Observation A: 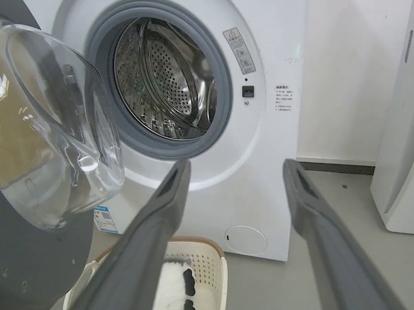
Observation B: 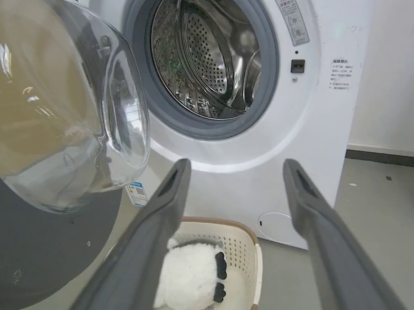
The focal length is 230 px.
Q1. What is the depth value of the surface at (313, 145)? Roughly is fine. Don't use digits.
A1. Four hundred fourteen millimetres

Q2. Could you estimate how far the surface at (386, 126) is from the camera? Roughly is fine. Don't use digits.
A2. Seven hundred sixty-seven millimetres

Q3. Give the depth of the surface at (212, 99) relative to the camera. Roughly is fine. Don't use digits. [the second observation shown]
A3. Nine hundred twelve millimetres

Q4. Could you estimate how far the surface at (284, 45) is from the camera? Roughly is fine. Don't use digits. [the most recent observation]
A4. Three hundred sixty-seven millimetres

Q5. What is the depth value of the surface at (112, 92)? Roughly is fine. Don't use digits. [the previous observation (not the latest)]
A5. Five hundred ninety-six millimetres

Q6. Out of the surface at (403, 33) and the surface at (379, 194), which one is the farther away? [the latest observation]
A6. The surface at (379, 194)

